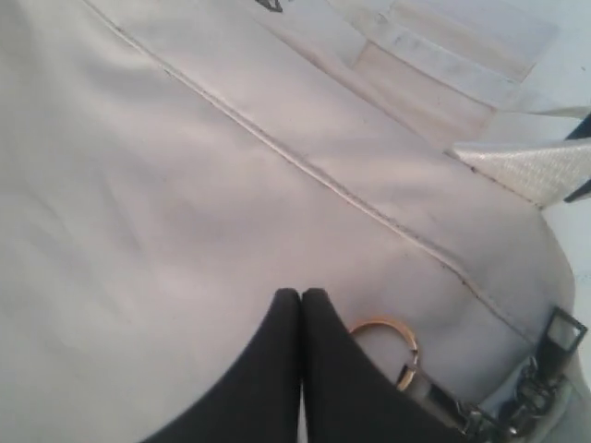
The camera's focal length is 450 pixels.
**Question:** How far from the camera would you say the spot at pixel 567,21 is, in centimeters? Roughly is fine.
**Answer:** ~34 centimeters

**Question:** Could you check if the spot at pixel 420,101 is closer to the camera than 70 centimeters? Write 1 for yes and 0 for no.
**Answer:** 1

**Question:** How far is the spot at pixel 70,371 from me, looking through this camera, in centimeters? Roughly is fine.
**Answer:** ~19 centimeters

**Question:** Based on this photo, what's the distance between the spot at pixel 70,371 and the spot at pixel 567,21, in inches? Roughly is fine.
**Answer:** ~15 inches

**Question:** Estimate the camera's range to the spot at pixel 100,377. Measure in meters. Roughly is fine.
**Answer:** ~0.19 meters

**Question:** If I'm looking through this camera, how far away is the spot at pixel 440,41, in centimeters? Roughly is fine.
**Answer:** ~31 centimeters

